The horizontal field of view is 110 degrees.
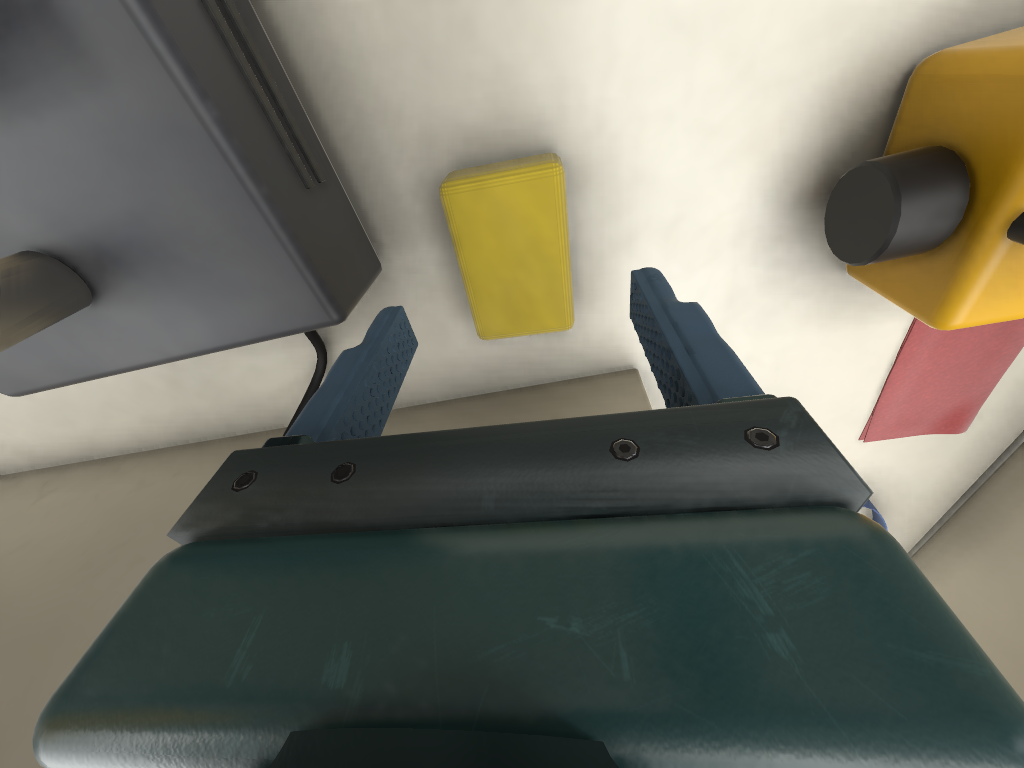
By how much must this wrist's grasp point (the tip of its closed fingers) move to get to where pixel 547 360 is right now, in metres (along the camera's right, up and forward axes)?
(0.024, -0.013, 0.116)

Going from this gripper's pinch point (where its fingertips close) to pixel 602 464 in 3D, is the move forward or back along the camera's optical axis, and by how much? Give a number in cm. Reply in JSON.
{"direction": "back", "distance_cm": 9.1}

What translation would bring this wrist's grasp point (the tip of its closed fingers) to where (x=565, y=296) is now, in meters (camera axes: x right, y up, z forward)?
(0.028, 0.018, 0.050)

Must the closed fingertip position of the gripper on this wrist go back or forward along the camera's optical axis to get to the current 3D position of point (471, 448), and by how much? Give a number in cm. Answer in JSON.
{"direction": "back", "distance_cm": 8.4}

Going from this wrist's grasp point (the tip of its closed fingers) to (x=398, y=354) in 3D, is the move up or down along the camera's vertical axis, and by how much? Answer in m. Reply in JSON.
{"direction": "down", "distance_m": 0.019}

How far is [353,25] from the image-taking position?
154mm

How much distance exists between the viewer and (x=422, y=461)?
0.07 metres

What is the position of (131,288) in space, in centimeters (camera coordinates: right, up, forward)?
(-16.4, 4.1, 15.6)

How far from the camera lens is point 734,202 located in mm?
193

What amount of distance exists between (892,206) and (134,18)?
26.2 centimetres

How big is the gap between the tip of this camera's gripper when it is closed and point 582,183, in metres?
0.09

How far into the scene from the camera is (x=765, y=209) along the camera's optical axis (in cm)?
19.5

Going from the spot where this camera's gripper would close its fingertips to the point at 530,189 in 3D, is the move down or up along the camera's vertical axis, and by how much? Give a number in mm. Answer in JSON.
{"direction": "up", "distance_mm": 58}

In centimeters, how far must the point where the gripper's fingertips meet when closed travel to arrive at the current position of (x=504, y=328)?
6.5

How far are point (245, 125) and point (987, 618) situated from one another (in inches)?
26.80

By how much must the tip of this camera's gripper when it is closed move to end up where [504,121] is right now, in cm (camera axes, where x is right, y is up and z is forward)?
(-0.5, 9.5, 2.4)

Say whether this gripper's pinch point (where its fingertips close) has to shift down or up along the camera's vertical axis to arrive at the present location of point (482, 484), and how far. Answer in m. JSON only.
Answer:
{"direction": "down", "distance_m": 0.047}

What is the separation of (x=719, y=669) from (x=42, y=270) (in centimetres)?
24.2

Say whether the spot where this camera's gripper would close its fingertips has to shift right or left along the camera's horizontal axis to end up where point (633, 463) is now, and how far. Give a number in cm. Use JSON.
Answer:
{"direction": "right", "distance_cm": 1.8}

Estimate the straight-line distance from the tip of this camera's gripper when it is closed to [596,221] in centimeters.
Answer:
9.2
